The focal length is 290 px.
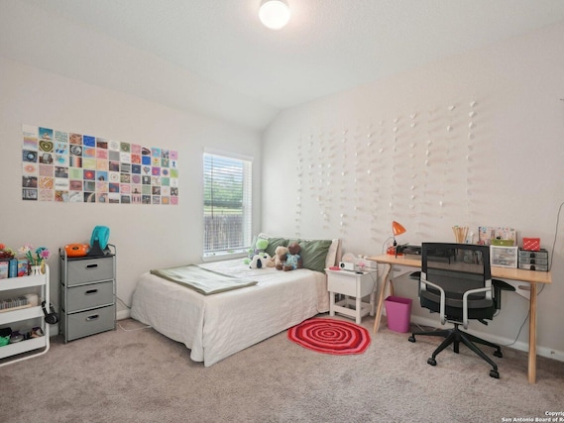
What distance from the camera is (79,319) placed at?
2.57 m

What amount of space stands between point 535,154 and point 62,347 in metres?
4.28

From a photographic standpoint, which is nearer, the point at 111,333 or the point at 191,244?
the point at 111,333

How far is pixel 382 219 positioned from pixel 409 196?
39 centimetres

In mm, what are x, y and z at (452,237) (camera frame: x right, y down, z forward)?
(1644, 249, 2920)

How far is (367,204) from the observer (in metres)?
3.48

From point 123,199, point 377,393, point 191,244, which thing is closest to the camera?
point 377,393

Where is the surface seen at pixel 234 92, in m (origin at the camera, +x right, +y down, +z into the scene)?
(-0.60, -1.50, 3.68)

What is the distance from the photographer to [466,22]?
242 centimetres

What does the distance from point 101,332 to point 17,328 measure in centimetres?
66

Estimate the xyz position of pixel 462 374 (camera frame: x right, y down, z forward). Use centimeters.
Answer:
(129, 118, 218)

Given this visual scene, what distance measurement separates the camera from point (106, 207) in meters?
2.99

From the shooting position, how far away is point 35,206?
2.55m

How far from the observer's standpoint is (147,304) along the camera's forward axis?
2.89 meters

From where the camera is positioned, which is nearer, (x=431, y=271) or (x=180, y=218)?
(x=431, y=271)

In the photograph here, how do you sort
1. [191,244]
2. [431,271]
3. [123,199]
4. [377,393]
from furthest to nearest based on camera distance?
[191,244] → [123,199] → [431,271] → [377,393]

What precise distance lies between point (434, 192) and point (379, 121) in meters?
1.00

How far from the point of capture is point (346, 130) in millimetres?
3651

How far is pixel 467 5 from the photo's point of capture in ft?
7.32

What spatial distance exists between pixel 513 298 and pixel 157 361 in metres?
3.04

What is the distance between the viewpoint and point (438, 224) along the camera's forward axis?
3.01m

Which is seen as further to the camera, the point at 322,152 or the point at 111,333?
the point at 322,152

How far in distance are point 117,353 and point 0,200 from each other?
5.32ft
